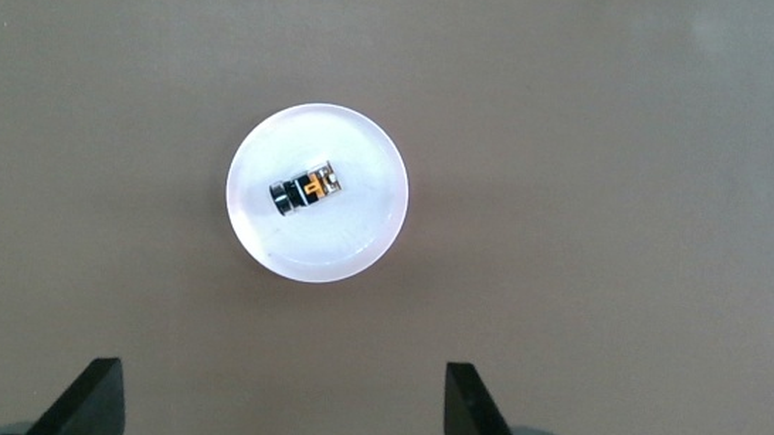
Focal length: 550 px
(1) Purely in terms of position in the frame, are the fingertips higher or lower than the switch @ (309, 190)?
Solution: The fingertips are lower in the frame.
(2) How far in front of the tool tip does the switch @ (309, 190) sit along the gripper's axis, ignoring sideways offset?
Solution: About 37.9 cm, forward only.
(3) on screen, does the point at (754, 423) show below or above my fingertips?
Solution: In the 2D image, the point at (754, 423) is below the fingertips.
